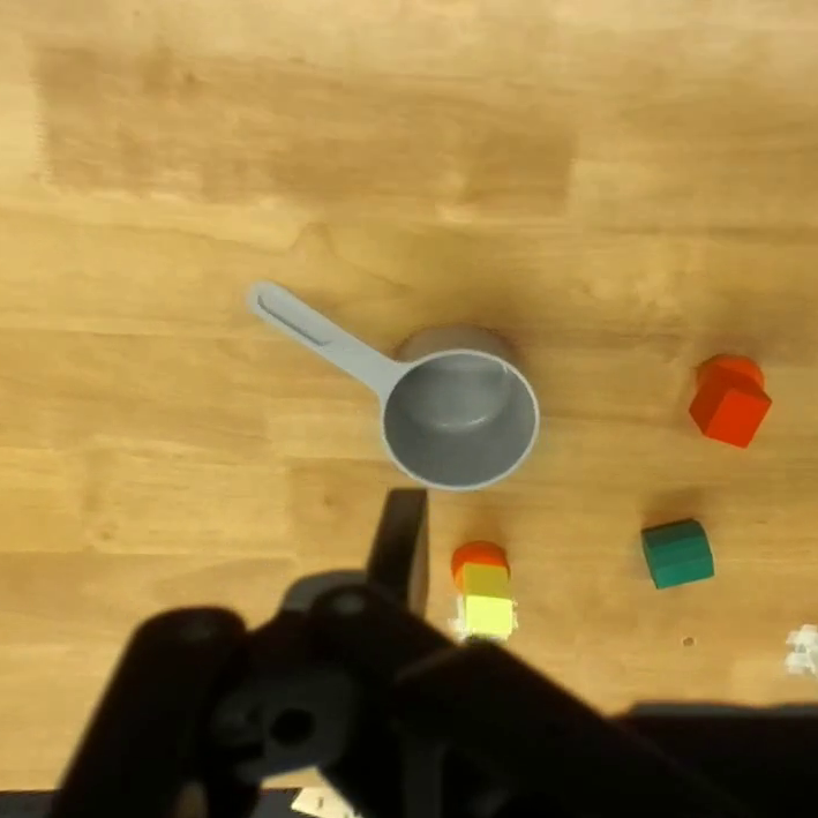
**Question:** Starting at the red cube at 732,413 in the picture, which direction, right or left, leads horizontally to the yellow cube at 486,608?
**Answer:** left

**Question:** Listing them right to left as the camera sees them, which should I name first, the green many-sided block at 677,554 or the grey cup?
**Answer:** the green many-sided block

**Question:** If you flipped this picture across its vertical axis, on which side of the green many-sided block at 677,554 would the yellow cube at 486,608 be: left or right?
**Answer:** right

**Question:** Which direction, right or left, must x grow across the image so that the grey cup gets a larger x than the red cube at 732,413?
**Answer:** left

